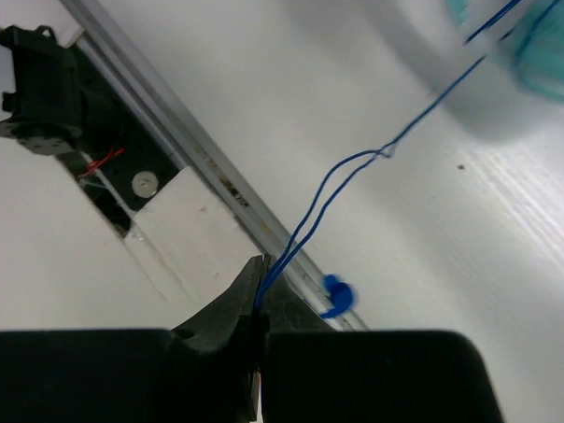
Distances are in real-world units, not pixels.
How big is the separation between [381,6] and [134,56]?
0.868 ft

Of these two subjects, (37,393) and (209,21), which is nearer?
(37,393)

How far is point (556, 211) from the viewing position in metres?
0.317

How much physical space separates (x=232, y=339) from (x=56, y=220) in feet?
1.458

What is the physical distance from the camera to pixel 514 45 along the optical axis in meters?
0.321

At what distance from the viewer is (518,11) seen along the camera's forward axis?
32.3cm

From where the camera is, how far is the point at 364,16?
35.2cm

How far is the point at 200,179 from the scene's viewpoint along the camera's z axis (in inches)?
15.37

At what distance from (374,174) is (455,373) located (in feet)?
1.087

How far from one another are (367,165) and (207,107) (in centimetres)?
17.5

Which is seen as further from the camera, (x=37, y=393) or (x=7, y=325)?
(x=7, y=325)

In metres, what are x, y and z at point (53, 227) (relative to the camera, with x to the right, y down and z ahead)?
(-0.271, 0.019, 0.430)

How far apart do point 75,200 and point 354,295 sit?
33.1 centimetres

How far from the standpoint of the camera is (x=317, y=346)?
0.032m

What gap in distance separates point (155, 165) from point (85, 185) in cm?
9.9

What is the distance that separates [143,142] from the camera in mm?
400

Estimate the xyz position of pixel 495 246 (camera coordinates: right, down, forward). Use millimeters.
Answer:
(189, 31, 327)

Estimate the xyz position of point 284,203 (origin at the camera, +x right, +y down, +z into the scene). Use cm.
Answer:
(0.2, -0.8, 36.9)

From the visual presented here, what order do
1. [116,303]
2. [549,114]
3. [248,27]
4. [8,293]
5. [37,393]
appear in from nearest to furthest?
[37,393], [549,114], [248,27], [116,303], [8,293]

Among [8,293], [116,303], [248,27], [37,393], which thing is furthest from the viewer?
[8,293]

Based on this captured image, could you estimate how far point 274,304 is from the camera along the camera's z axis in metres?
0.092

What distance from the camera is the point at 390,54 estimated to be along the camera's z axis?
0.346 metres

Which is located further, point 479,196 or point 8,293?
point 8,293
